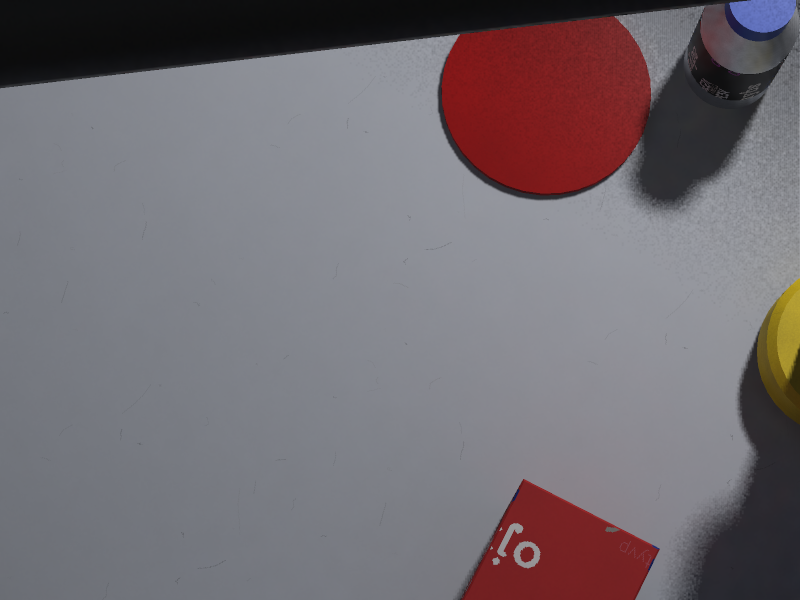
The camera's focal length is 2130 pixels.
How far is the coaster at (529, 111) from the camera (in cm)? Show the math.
Physical size ≈ 10.1 cm
Edges: (446, 121), (650, 98)
Size in pixels = √((650 - 446)² + (121 - 98)²) = 205 px
Distance = focal length × physical size / size in pixels = 2130 × 10.1 / 205 = 104.9 cm
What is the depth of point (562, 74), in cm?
104.3
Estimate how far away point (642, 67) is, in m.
1.04
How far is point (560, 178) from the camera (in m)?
1.03
